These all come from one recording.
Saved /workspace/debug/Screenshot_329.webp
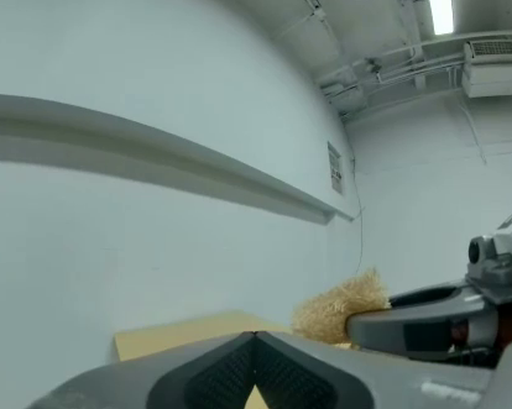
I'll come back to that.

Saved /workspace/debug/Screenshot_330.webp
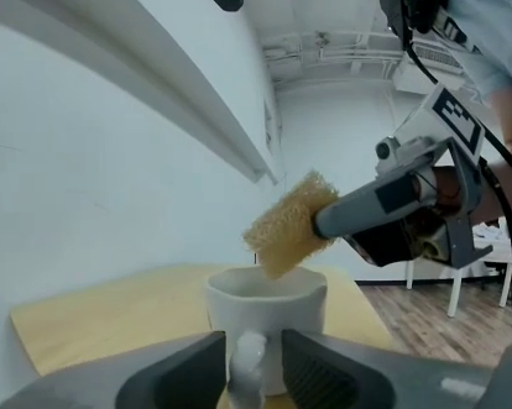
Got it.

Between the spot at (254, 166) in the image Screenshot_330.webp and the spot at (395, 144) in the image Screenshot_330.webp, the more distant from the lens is the spot at (254, 166) in the image Screenshot_330.webp.
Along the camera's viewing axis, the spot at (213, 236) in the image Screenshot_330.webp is 38.9 inches out.
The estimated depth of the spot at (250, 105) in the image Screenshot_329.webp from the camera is 39.3 inches.
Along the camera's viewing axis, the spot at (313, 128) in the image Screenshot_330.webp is 93.6 inches out.
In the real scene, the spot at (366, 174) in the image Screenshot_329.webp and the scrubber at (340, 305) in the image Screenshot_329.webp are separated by 97.1 inches, point to point.
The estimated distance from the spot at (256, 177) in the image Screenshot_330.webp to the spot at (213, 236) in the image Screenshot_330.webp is 40.4 inches.
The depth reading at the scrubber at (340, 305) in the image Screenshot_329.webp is 5.1 inches.
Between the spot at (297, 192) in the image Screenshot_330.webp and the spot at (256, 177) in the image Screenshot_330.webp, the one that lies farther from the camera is the spot at (256, 177) in the image Screenshot_330.webp.
